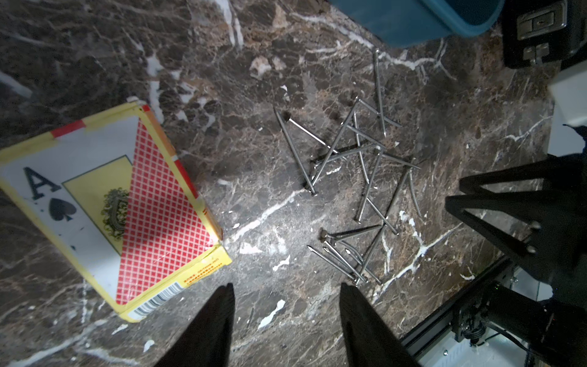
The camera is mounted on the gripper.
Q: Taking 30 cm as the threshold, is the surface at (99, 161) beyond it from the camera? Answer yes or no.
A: No.
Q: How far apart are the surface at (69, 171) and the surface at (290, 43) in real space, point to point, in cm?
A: 15.2 cm.
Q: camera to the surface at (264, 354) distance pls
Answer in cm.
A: 18.9 cm.
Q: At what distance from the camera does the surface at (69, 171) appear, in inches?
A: 3.9 in.
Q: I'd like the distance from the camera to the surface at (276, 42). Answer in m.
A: 0.151 m.
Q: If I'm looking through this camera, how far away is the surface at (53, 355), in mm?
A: 121 mm.
